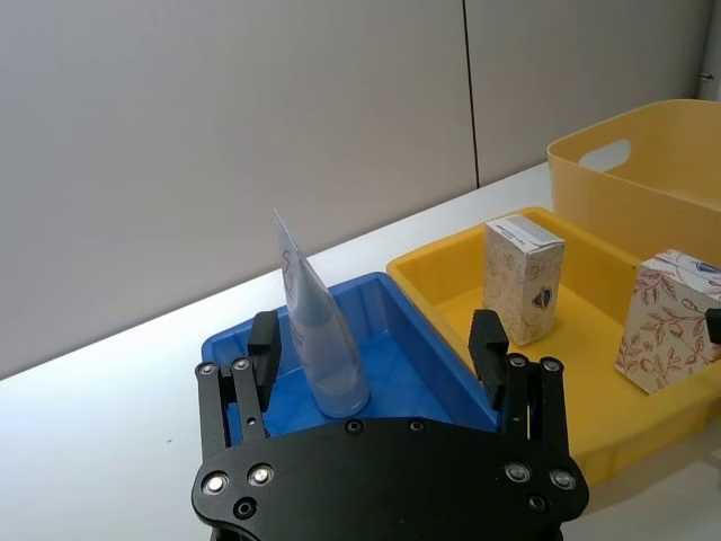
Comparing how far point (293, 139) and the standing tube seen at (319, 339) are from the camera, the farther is point (293, 139).
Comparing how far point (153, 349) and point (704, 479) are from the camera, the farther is point (153, 349).
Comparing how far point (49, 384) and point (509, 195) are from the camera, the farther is point (509, 195).
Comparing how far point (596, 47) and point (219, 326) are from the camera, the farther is point (596, 47).
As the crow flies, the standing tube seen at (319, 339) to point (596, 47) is 0.642 metres.
